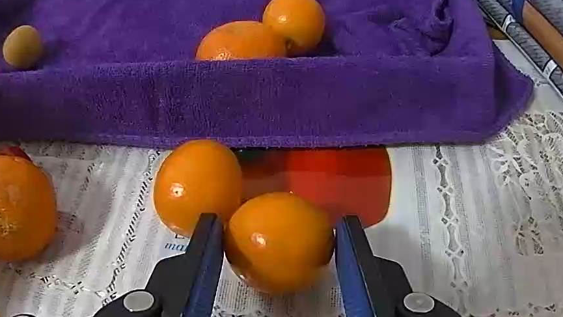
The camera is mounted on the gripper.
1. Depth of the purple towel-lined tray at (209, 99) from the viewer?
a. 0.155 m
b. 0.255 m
a
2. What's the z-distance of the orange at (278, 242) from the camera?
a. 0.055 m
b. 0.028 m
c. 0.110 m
c
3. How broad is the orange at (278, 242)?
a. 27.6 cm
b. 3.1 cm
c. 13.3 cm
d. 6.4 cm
b
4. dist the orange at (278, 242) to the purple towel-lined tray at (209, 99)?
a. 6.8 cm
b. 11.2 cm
a
